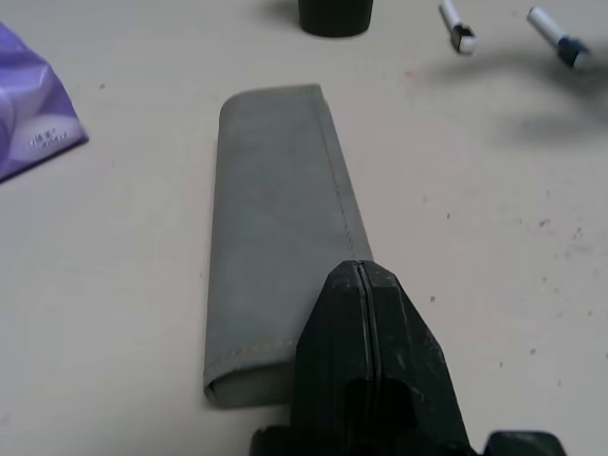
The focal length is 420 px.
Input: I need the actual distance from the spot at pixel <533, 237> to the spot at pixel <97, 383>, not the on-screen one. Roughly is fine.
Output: It comes to 18 cm.
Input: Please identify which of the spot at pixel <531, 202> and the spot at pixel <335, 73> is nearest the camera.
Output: The spot at pixel <531, 202> is the nearer one.
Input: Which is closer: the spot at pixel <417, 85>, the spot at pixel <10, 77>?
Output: The nearer one is the spot at pixel <10, 77>.
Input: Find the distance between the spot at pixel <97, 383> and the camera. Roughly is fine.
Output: It's about 14 cm away.
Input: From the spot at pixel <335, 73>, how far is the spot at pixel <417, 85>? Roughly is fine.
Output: Close to 6 cm.
